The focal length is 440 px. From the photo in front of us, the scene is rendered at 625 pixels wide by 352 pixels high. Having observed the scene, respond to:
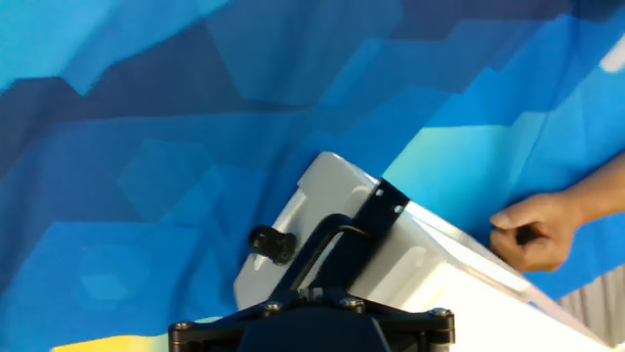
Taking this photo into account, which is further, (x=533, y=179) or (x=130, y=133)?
(x=533, y=179)

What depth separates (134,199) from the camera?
37.7 centimetres

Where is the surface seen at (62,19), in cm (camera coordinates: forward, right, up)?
(30.9, -17.7, 11.4)

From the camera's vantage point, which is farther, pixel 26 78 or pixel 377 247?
pixel 26 78

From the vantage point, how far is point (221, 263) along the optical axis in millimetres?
434

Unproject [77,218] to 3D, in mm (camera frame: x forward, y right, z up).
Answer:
(364, -196, -30)

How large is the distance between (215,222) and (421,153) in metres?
0.231

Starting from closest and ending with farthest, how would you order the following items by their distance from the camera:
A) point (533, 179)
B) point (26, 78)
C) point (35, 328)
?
point (26, 78), point (35, 328), point (533, 179)

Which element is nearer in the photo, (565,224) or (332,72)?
(332,72)

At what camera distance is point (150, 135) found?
0.363 m

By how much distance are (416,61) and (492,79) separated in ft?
0.342

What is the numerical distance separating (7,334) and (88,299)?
70 mm

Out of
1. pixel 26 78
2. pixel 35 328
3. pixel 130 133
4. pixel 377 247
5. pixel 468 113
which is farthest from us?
pixel 468 113

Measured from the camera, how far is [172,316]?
0.434 m

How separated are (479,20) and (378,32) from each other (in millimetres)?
115

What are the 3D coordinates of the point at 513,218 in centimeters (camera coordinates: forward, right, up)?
(51.3, 22.8, -4.2)

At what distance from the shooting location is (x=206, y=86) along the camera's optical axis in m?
0.366

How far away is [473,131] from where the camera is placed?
1.639ft

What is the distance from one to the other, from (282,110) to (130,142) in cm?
13.1

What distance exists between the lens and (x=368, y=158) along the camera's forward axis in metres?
0.459

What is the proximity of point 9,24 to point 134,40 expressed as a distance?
8.0 centimetres

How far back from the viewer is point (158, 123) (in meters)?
0.362

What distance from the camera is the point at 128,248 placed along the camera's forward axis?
0.392 metres
